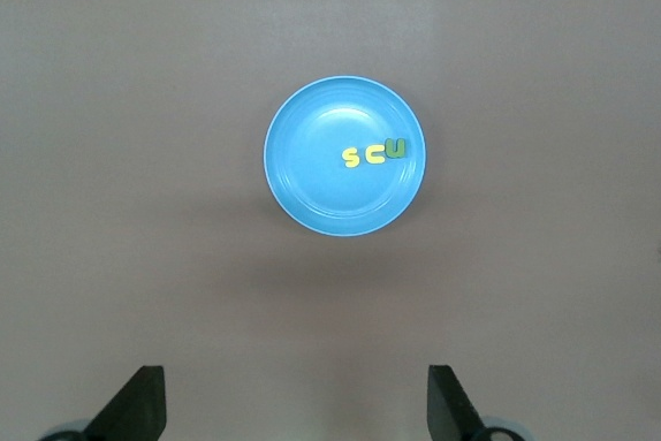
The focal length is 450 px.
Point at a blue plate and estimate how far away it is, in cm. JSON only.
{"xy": [343, 150], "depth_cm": 56.4}
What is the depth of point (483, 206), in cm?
58.5
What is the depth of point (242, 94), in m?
0.553
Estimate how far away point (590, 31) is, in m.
0.534
